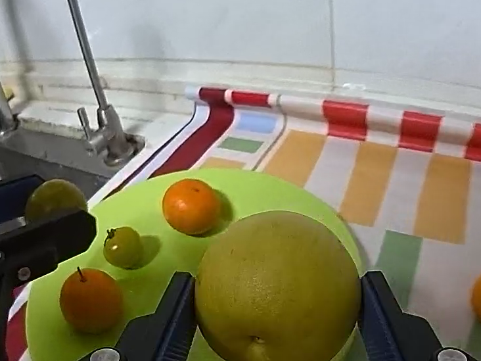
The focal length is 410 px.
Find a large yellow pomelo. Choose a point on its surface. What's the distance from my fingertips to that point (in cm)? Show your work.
Where the fingertips would meet: pixel (280, 283), depth ≈ 12.9 cm
Large yellow pomelo: pixel (278, 291), depth ≈ 9.8 cm
Forward = object depth - fingertip depth = 9.8 - 12.9 = -3.1 cm
Right of the fingertips ≈ -0.1 cm
Down from the fingertips ≈ -0.7 cm
Distance = sqrt(forward^2 + right^2 + down^2) = sqrt((-3.1)^2 + (-0.1)^2 + (-0.7)^2) = 3.2 cm
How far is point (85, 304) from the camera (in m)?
0.210
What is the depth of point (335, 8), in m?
0.340
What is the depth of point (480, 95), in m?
0.329
